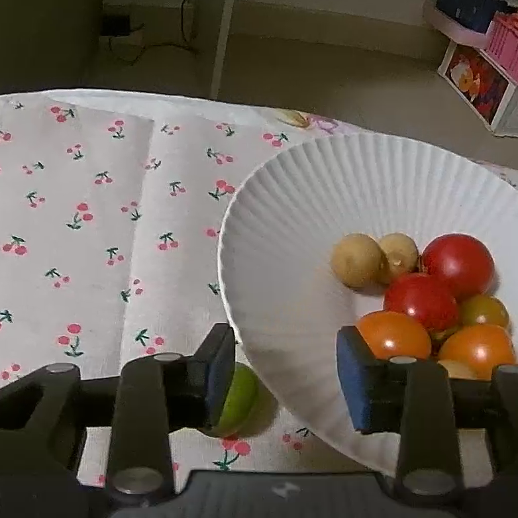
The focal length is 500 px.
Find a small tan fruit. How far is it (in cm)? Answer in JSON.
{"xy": [357, 259], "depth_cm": 23.7}
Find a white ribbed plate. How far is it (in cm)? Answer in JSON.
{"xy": [331, 187], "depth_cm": 27.2}
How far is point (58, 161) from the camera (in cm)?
28.4
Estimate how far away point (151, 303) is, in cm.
22.8
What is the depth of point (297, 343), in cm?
20.1
